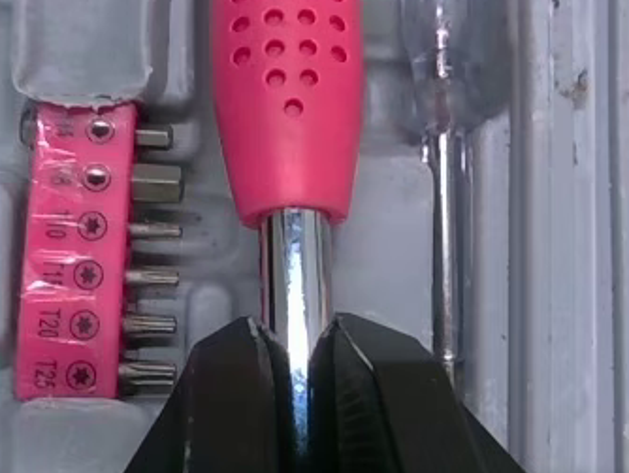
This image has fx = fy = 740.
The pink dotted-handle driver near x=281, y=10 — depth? about 106 millimetres
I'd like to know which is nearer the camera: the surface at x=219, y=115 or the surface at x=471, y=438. the surface at x=471, y=438
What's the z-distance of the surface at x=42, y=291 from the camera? about 107 millimetres
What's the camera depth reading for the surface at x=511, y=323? about 115 millimetres
